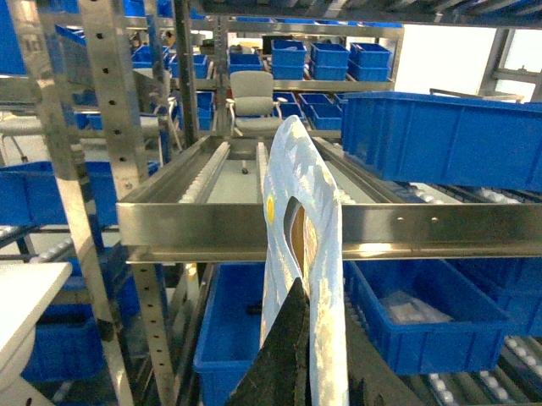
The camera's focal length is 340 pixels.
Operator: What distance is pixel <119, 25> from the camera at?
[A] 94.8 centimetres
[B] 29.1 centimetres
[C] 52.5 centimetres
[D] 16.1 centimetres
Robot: [C] 52.5 centimetres
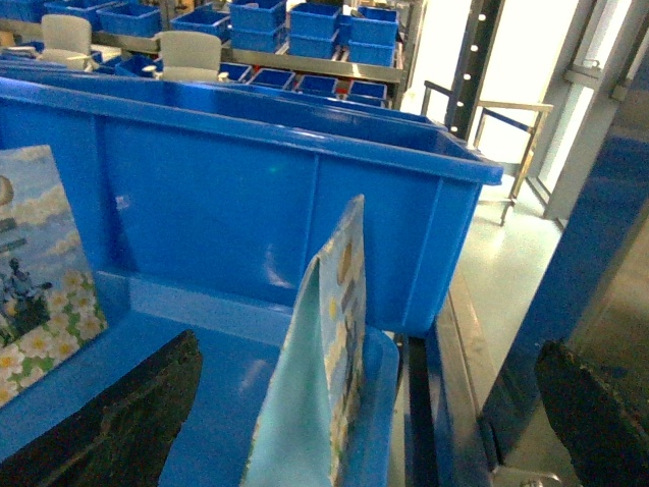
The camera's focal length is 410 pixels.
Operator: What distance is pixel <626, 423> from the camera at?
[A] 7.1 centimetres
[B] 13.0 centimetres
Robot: [A] 7.1 centimetres
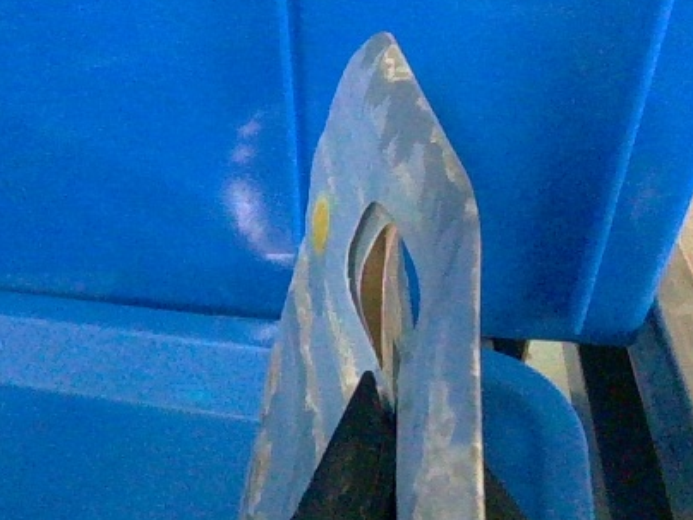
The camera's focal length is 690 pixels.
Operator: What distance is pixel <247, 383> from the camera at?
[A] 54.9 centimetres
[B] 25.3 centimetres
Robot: [B] 25.3 centimetres
